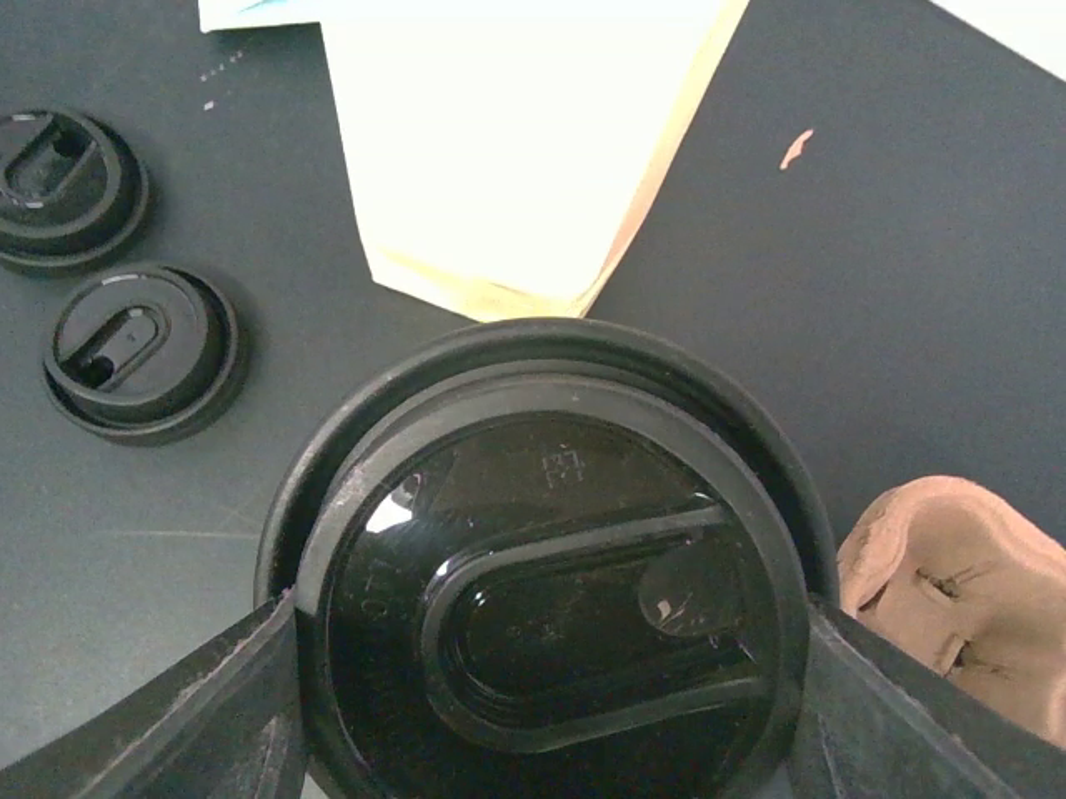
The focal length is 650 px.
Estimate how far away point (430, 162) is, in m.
0.24
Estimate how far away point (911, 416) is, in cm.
35.0
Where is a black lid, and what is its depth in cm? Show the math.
Pixel: (72, 178)
Edge pixels: (74, 114), (74, 270)
Size in the image = 270 − 114 = 156 px
Actual size ≈ 7.7 cm
Distance from the camera = focal length × actual size / size in the image = 650 × 7.7 / 156 = 32.1 cm
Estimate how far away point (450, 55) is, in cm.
19.8
